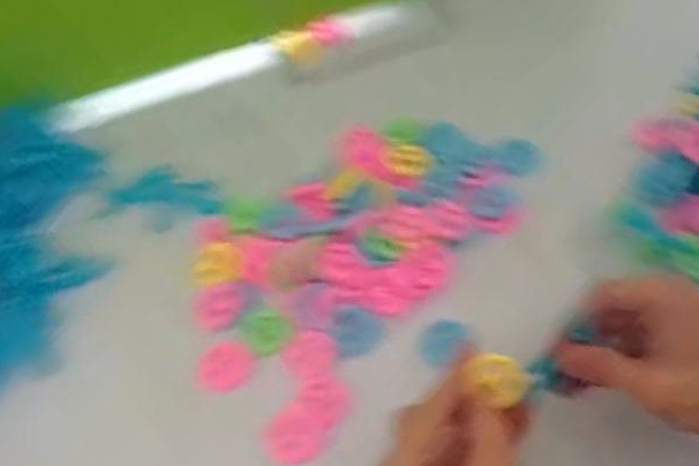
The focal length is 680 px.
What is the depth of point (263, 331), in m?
0.420
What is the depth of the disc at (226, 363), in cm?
41.7
